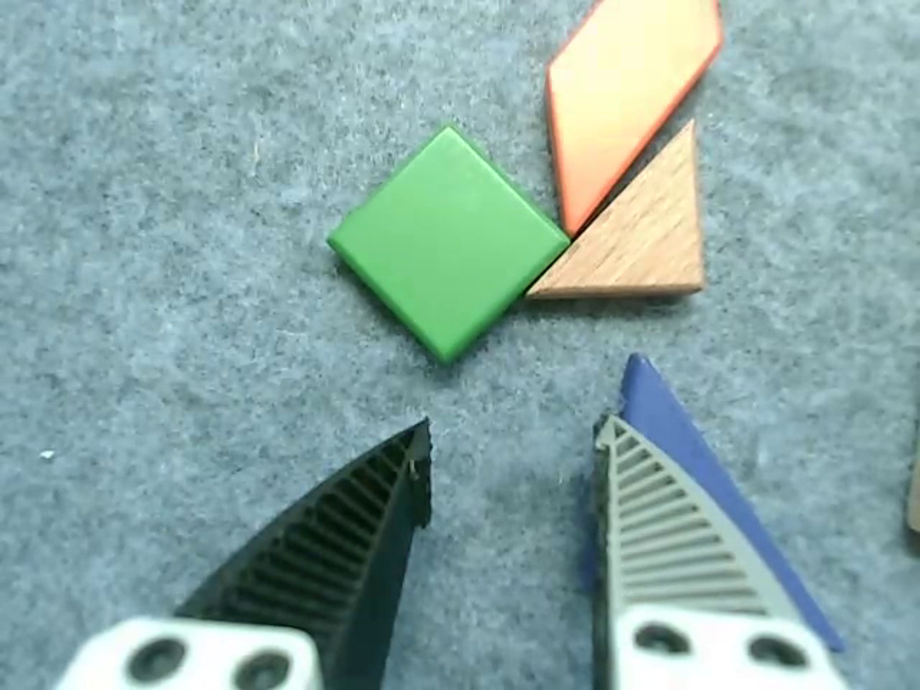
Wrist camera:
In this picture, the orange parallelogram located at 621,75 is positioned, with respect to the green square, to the right.
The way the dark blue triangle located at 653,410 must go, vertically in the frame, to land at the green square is up.
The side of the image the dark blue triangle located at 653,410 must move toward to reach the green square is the left.
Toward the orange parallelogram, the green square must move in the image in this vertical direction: up.
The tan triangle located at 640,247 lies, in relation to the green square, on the right side of it in the image.
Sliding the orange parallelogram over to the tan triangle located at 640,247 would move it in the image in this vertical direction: down.
